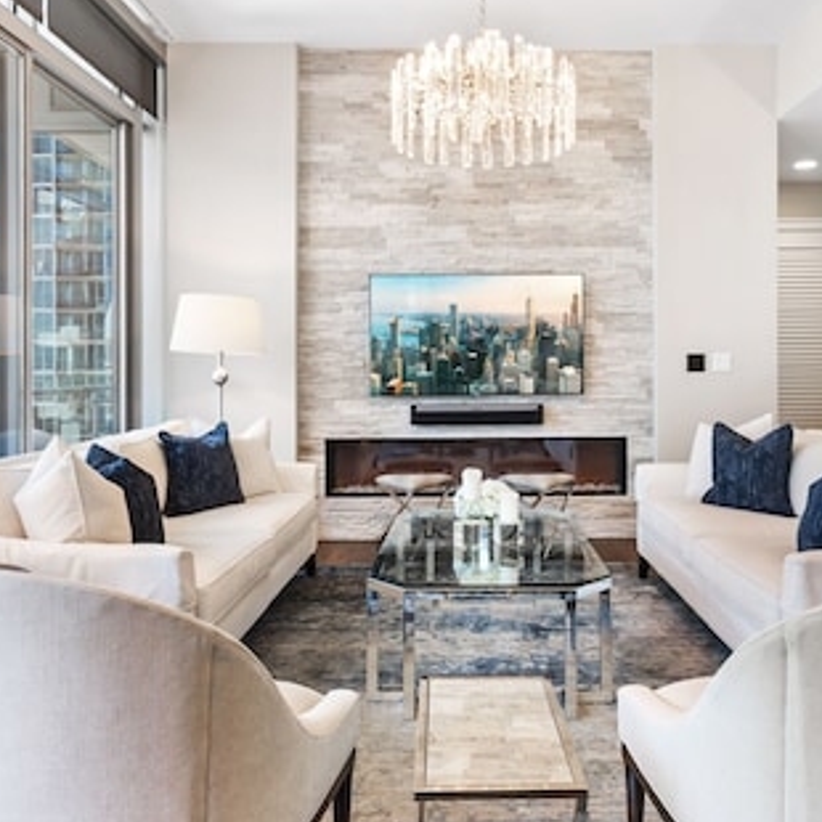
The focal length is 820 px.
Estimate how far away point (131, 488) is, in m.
3.01
